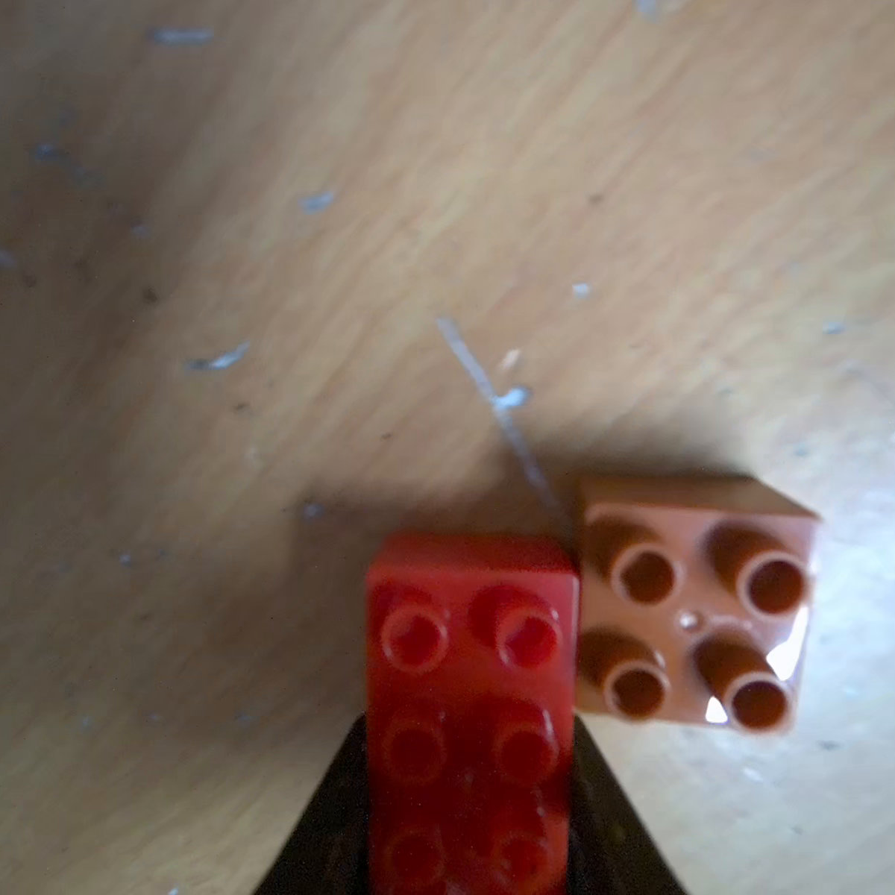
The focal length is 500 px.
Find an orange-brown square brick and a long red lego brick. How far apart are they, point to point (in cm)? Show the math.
Orange-brown square brick: pixel (697, 603), depth ≈ 7.7 cm
Long red lego brick: pixel (468, 696), depth ≈ 7.5 cm
Offset across the image ≈ 3.7 cm
Depth offset = 7.7 − 7.5 = 0.2 cm
Total distance = √(offset across the image² + depth offset²) = √(3.7² + 0.2²) = 3.7 cm
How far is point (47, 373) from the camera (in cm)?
9.7
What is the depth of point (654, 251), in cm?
8.1
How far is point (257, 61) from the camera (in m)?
0.08
